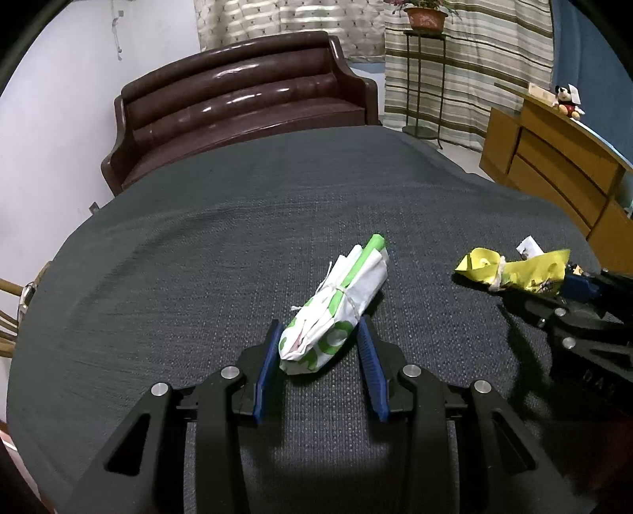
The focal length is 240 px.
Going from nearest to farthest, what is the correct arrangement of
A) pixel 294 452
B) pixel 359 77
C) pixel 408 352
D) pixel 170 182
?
pixel 294 452, pixel 408 352, pixel 170 182, pixel 359 77

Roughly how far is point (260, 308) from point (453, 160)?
180.2 cm

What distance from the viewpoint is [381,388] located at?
0.232 feet

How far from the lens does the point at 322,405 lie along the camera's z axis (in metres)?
0.11

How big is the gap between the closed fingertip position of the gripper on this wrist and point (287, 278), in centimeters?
4.4

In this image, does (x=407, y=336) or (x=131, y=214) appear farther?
(x=131, y=214)

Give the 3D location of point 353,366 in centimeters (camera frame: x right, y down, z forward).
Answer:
(1.7, 5.1, 11.8)

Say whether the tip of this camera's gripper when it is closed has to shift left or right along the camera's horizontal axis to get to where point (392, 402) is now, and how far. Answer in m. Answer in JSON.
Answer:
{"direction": "right", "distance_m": 0.023}

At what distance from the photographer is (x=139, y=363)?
0.12 metres

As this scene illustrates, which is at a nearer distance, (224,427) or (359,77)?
(224,427)

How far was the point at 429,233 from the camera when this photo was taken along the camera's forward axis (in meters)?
0.17

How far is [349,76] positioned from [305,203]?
1683mm

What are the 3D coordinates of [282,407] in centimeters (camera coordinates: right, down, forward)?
(-1.9, 7.1, 10.6)

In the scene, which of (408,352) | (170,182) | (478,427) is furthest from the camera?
(170,182)

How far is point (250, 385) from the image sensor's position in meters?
0.07

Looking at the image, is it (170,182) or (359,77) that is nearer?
(170,182)

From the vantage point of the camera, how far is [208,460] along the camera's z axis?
40mm

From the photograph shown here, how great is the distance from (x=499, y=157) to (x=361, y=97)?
97.1 centimetres

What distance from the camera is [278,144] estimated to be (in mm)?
349

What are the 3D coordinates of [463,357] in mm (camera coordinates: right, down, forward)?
(79, 50, 111)

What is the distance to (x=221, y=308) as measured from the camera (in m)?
0.15

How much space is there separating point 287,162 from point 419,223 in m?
0.20

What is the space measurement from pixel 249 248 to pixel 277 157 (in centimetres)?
19.3

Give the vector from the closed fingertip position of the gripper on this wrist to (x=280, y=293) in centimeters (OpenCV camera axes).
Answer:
(-2.5, -1.8, 2.1)

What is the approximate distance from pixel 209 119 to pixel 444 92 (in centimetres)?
173.8

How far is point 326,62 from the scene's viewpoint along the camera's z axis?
4.571 ft

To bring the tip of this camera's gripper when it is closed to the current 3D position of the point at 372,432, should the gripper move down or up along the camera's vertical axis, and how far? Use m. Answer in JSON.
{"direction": "down", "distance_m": 0.044}
